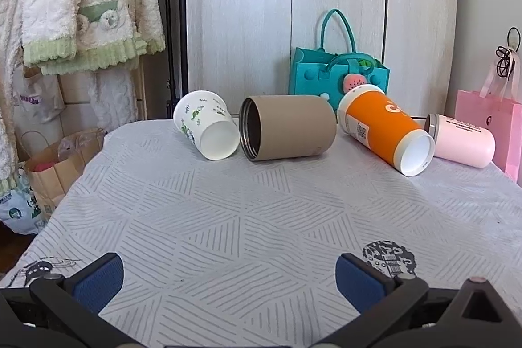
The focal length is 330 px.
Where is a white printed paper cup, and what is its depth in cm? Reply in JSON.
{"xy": [205, 124], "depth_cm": 37.0}
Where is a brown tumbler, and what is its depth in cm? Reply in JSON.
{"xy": [287, 127], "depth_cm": 35.6}
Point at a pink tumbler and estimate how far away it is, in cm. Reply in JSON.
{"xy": [460, 140], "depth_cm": 37.6}
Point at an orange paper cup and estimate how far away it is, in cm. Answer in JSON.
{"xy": [384, 129], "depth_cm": 37.2}
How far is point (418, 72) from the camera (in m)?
1.061
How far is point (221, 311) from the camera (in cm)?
19.7
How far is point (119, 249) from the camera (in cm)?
25.0
